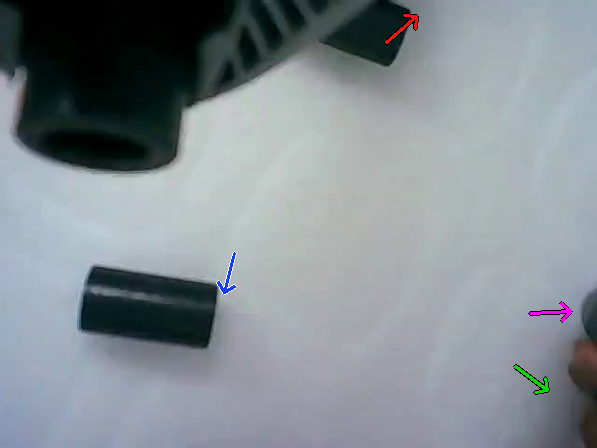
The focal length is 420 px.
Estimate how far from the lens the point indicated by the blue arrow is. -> 0.276 m
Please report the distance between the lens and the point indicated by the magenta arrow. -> 0.281 m
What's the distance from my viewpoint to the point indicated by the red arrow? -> 0.278 m
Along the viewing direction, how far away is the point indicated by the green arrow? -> 0.281 m
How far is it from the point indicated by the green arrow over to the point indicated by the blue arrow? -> 0.223 m
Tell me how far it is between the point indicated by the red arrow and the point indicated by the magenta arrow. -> 0.219 m
